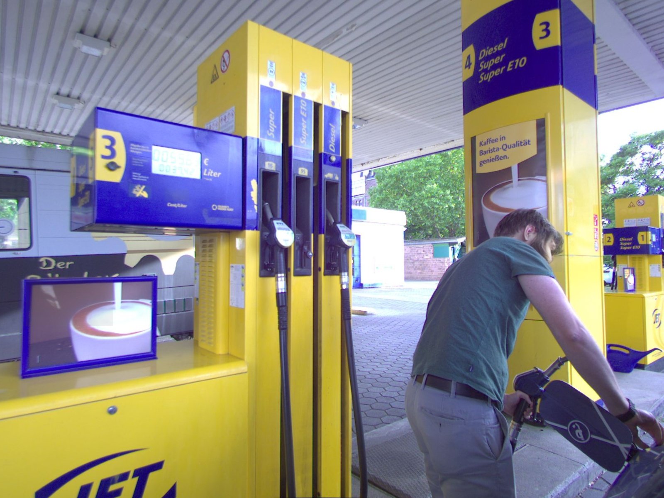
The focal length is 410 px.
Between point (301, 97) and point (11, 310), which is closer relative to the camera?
point (301, 97)

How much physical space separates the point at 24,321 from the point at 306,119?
4.22 meters

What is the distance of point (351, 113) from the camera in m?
1.73

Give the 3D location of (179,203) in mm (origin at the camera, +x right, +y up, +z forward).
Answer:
(-464, 132, 1246)

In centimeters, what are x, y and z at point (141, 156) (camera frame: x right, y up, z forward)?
(-65, 31, 139)

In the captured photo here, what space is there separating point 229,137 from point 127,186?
0.38 meters

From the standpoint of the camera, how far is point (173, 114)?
134 centimetres

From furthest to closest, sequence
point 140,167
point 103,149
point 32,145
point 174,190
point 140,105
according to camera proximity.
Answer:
point 32,145
point 174,190
point 140,167
point 103,149
point 140,105

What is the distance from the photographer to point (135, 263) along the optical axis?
488 cm

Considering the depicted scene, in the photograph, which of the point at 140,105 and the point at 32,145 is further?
the point at 32,145

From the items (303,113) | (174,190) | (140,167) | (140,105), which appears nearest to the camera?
(140,105)

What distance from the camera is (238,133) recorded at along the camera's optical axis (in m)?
1.38

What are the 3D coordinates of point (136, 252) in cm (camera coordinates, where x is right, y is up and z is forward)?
(-231, -4, 483)

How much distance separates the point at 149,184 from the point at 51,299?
13.4 ft

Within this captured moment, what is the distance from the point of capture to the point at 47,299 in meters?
4.37

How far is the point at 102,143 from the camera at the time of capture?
131 cm

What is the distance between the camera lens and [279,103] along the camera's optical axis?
1.77 m

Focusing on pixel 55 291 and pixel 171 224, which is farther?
pixel 55 291

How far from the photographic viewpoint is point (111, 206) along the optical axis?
1.25 m

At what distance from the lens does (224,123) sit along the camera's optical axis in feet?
4.64

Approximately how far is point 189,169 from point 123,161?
27cm

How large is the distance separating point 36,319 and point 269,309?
8113 millimetres

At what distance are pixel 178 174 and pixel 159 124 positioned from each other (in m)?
0.15
